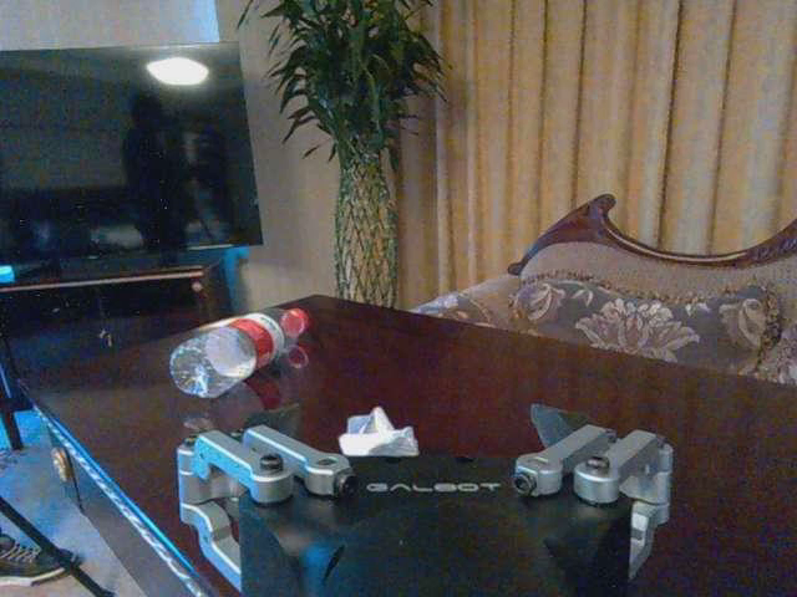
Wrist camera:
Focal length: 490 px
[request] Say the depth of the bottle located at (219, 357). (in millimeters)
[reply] 474 millimeters.
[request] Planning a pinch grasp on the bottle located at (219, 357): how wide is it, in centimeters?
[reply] 5.4 centimeters.
